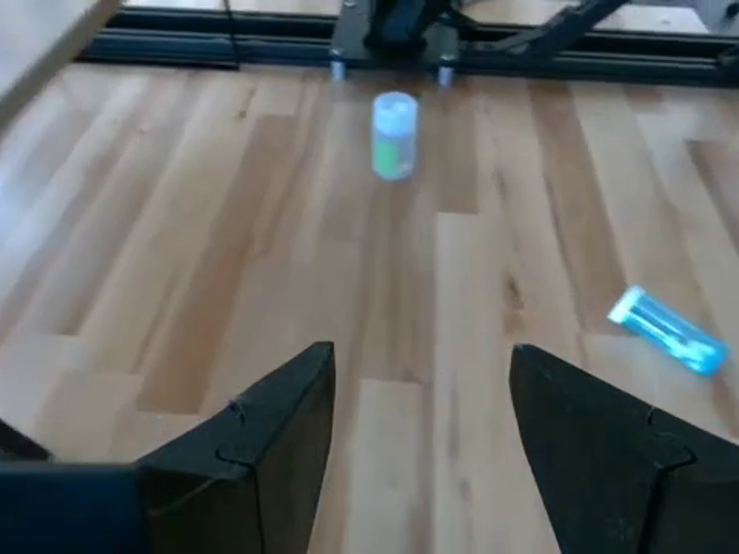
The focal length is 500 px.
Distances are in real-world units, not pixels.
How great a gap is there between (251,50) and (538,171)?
0.309 metres

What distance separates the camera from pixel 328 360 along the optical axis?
96mm

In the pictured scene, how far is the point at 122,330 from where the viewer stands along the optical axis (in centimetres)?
31.4

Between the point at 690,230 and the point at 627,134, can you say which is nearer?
the point at 690,230

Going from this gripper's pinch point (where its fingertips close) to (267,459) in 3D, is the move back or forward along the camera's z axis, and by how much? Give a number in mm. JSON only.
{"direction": "back", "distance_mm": 48}

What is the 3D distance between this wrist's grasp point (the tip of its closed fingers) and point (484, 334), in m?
0.208

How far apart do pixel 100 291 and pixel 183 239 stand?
6.4 centimetres

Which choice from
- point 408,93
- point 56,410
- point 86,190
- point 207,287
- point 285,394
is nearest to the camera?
point 285,394

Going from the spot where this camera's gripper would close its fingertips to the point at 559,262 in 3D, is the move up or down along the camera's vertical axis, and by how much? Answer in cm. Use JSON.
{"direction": "up", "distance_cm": 3.0}

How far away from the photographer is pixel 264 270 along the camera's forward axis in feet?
1.124

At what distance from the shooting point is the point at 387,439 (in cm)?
26.8

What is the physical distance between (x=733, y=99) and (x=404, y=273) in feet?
1.287

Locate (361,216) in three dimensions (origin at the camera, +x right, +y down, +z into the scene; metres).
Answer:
(-0.006, -0.045, 0.374)

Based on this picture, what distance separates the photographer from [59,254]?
1.157 feet

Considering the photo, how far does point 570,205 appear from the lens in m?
0.379

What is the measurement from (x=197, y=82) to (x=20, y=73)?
10.87 inches

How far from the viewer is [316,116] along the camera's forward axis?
0.453 metres

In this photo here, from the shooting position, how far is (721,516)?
0.049 meters

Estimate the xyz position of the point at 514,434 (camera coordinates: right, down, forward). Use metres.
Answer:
(0.079, 0.086, 0.268)

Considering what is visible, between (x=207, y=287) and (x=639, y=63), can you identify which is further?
(x=639, y=63)

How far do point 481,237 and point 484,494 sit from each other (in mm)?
178

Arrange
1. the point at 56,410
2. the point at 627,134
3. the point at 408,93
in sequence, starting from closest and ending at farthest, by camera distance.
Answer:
the point at 56,410
the point at 627,134
the point at 408,93

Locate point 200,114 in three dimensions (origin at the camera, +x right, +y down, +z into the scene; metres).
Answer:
(-0.152, -0.147, 0.456)

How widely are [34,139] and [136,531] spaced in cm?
50.3

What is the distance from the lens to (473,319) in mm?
315

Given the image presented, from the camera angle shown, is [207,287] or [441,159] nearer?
[207,287]

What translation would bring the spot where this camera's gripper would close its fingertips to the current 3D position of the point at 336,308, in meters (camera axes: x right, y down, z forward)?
(-0.035, 0.000, 0.213)
